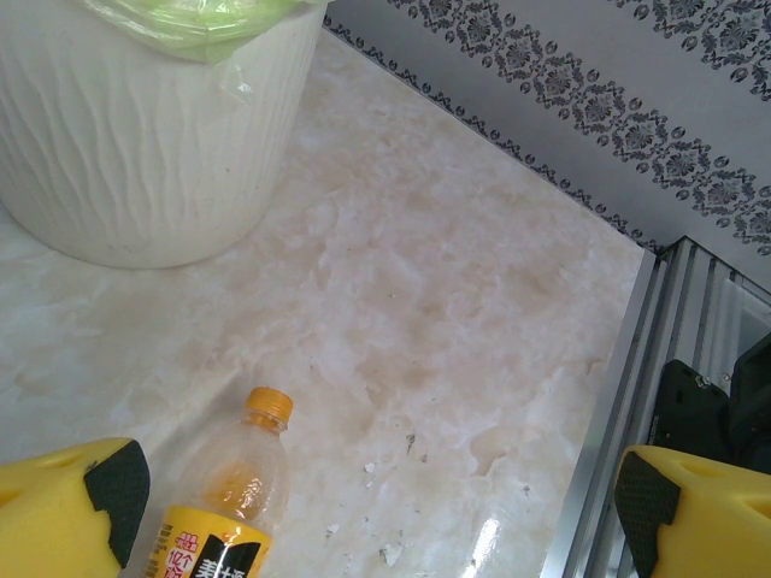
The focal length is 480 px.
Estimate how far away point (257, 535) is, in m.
0.25
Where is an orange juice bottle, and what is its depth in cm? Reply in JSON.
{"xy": [215, 535], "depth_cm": 23.7}
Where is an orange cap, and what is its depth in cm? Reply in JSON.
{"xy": [266, 400], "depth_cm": 29.9}
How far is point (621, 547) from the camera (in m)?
0.37
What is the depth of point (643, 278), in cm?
55.6
